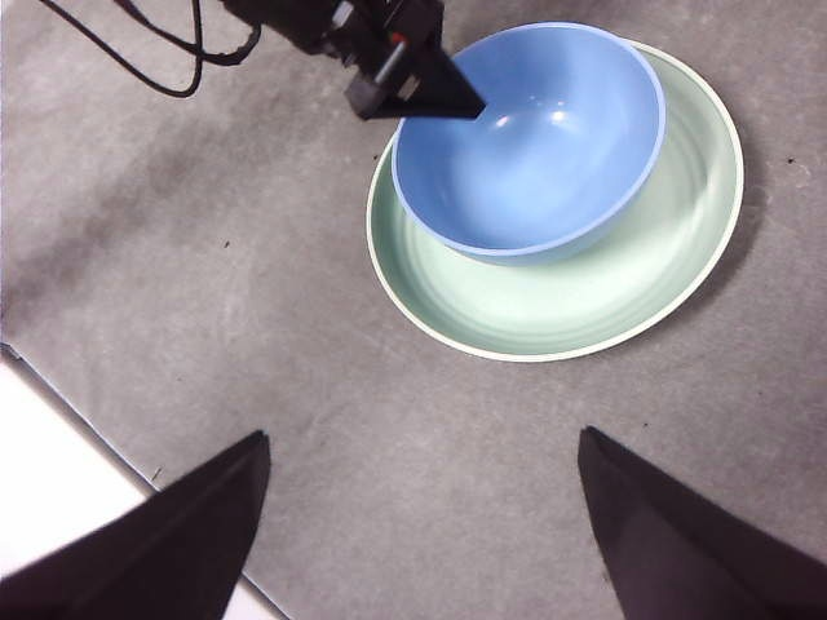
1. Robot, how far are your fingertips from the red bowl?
can't see any red bowl
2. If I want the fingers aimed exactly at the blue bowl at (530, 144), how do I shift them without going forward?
right 0.063 m, up 0.037 m
